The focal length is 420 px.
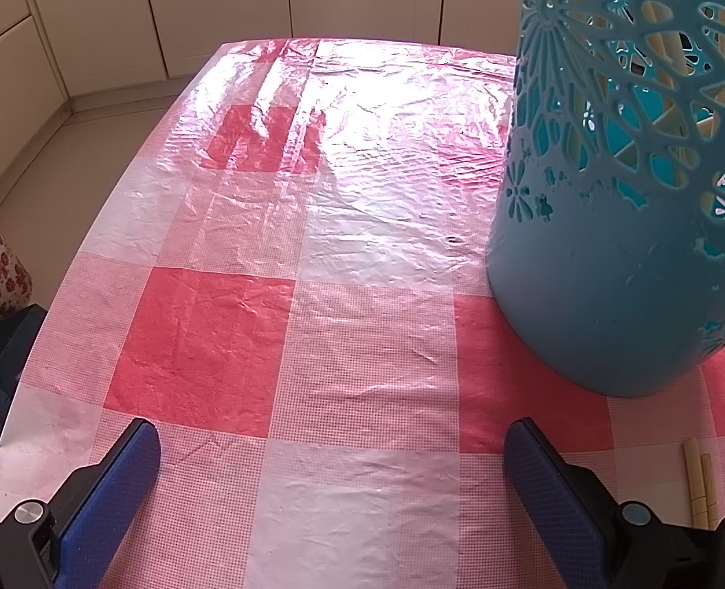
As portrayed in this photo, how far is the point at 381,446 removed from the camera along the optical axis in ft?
0.363

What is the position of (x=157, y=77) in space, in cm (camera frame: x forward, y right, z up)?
(97.3, -56.1, 61.7)

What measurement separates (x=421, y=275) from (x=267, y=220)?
6.1 cm

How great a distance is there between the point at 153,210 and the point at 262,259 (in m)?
0.054

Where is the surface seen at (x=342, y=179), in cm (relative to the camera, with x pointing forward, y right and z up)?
(17.3, -0.8, 4.8)

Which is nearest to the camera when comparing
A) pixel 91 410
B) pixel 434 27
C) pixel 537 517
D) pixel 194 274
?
pixel 537 517

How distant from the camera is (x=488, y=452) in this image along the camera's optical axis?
110mm

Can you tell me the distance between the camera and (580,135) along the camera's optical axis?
0.076 m

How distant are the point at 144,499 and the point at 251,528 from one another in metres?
0.031

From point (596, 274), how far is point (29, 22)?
135.0 centimetres

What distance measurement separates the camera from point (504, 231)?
0.416 feet

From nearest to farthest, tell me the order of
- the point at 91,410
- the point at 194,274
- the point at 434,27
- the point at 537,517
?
the point at 537,517 → the point at 91,410 → the point at 194,274 → the point at 434,27

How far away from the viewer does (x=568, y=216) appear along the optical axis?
0.300 ft

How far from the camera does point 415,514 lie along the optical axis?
0.327 feet

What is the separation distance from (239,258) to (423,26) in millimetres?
992

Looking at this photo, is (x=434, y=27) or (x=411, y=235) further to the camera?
(x=434, y=27)

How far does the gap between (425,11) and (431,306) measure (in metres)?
0.990

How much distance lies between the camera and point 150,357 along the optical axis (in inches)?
4.72

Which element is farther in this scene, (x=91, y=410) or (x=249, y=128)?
(x=249, y=128)

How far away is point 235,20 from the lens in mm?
858

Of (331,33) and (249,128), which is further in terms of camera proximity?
(331,33)

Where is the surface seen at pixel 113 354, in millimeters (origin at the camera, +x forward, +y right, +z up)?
(119, -80, -19)

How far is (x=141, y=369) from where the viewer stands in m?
0.117
